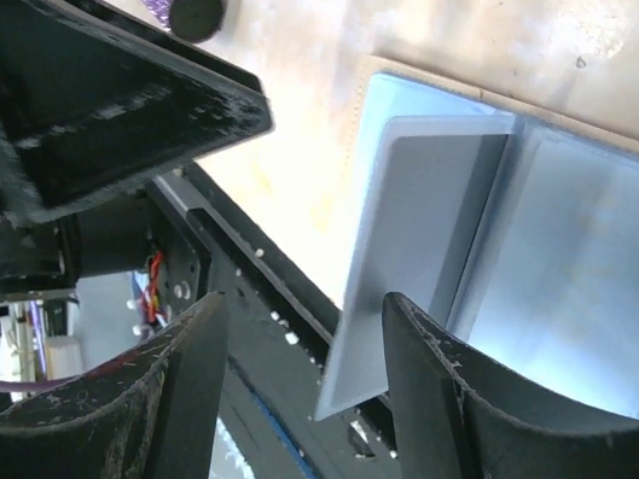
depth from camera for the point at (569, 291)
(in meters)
0.148

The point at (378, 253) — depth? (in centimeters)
14.5

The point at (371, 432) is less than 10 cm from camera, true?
no

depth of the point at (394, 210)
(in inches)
5.6

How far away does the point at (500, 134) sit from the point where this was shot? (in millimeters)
155

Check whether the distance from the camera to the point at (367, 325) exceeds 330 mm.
no

